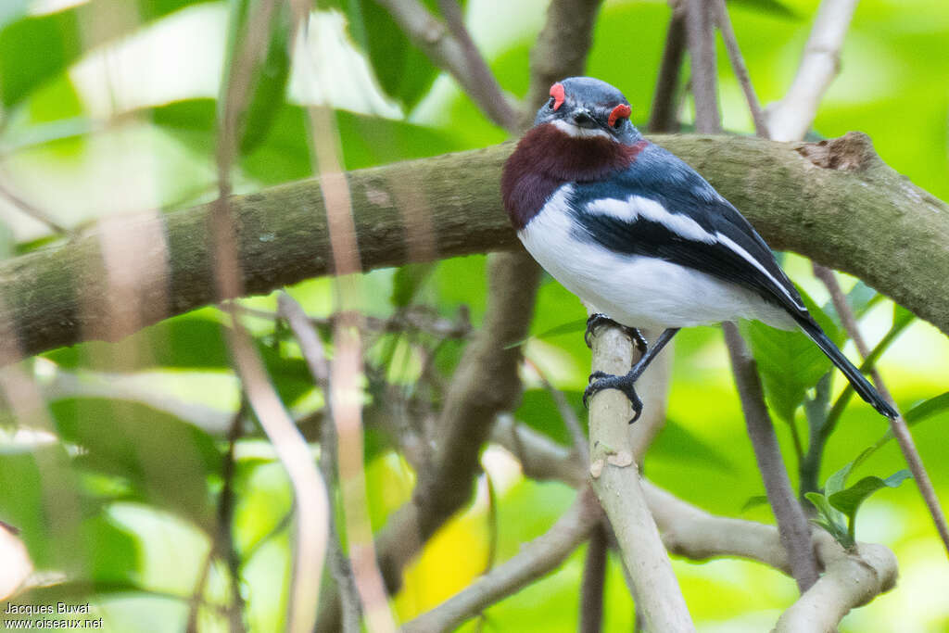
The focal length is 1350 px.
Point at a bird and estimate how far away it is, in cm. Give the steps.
Pixel: (643, 234)
Edge pixels: (524, 133), (894, 416)
Apparent size = √((894 − 524)² + (416 − 133)²) = 466 px
Real size ≈ 10.4 cm
Distance from the camera = focal length × real size / apparent size = 1350 × 10.4 / 466 = 30.1 cm
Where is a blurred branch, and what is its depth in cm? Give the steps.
Pixel: (665, 508)
Edge pixels: (491, 436), (887, 588)
Apparent size = √((887 − 491)² + (588 − 436)²) = 424 px
Real size ≈ 10.7 cm
Distance from the camera = focal length × real size / apparent size = 1350 × 10.7 / 424 = 34.1 cm
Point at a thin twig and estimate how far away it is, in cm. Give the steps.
Pixel: (772, 462)
Edge pixels: (727, 323), (809, 586)
Apparent size = √((809 − 727)² + (586 − 323)²) = 275 px
Real size ≈ 5.9 cm
Distance from the camera = focal length × real size / apparent size = 1350 × 5.9 / 275 = 29.0 cm
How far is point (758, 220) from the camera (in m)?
0.304
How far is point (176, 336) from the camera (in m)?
0.357
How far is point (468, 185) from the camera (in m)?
0.309
